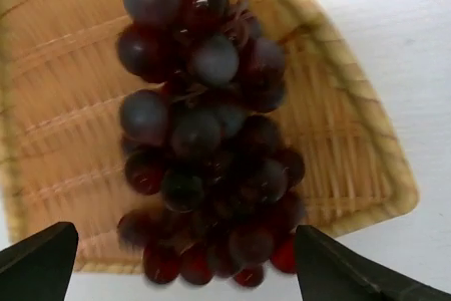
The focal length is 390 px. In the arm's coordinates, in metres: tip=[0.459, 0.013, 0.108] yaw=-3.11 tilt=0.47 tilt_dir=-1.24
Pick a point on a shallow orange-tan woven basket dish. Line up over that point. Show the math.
Shallow orange-tan woven basket dish: pixel (44, 94)
Spot straight below the gripper: (199, 185)
Gap right in the picture ~ -0.094 m
Gap up in the picture ~ 0.032 m
Picture right, in the arm's axes = (cos(yaw), sin(yaw)) = (cos(-3.11), sin(-3.11)) = (-1.000, -0.032)
Picture up, in the arm's axes = (-sin(yaw), cos(yaw)) = (0.032, -1.000)
Move = gap right * picture right + gap up * picture up = -0.094 * (-1.000, -0.032) + 0.032 * (0.032, -1.000) = (0.095, -0.029) m
Goal = tip + move = (0.459, 0.013) + (0.095, -0.029) = (0.554, -0.016) m
Distance to move = sqrt(0.095**2 + (-0.029)**2) = 0.099 m
Lined up before moving (within 0.02 m)? 0.099 >= 0.02, so no
